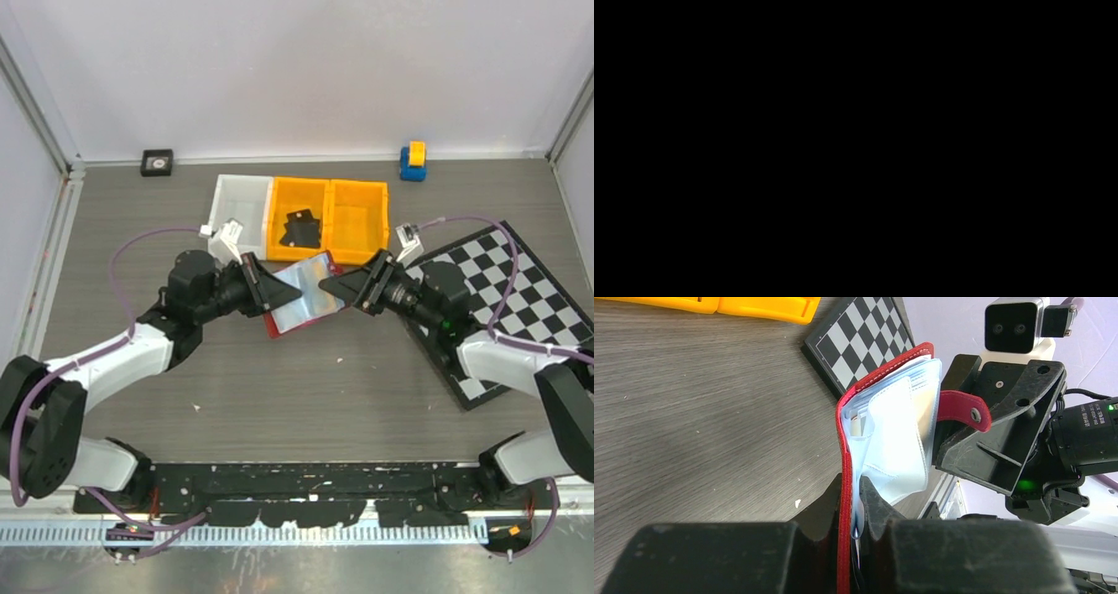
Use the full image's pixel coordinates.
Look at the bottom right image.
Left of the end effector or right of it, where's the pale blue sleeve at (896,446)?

Going by the photo, right.

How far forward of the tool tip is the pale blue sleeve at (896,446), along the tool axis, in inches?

Approximately 0.5 inches.

